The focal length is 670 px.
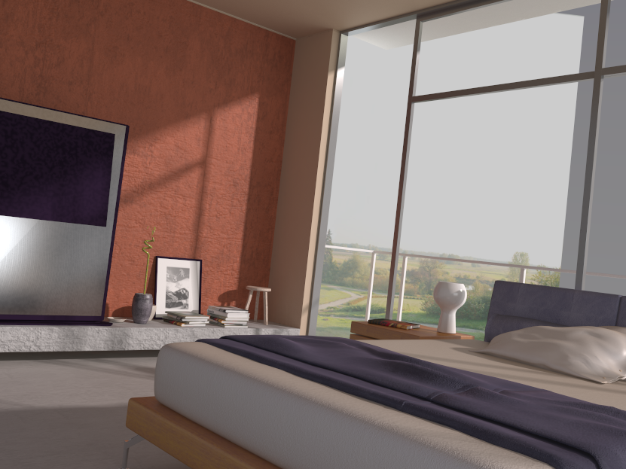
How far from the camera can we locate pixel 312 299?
6361mm

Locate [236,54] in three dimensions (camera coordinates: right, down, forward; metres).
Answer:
(-0.73, -1.73, 6.40)

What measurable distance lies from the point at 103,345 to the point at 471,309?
19540mm

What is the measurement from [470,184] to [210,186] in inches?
719

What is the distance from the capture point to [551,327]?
3.45 m

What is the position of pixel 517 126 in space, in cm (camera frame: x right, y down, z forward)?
(723, -384, 2337)

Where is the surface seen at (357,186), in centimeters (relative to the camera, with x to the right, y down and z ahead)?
(156, -169, 2332)

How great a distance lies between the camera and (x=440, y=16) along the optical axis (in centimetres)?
553

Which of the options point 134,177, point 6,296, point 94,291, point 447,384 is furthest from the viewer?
point 134,177

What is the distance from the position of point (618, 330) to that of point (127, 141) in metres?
4.14

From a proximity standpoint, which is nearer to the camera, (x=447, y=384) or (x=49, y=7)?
(x=447, y=384)

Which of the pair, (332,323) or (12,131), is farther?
(332,323)

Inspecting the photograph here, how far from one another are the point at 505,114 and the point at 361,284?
7.88 metres

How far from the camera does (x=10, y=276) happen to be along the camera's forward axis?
4.77 meters

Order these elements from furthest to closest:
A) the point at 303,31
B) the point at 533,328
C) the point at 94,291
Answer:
the point at 303,31
the point at 94,291
the point at 533,328

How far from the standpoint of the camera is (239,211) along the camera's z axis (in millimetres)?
6508

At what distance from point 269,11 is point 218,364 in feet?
14.4

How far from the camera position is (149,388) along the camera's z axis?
4.45 m

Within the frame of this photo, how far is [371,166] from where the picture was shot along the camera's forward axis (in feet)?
76.6

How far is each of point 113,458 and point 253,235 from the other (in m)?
3.73

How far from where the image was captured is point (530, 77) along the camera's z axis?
76.8 ft

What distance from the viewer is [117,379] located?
15.1 feet
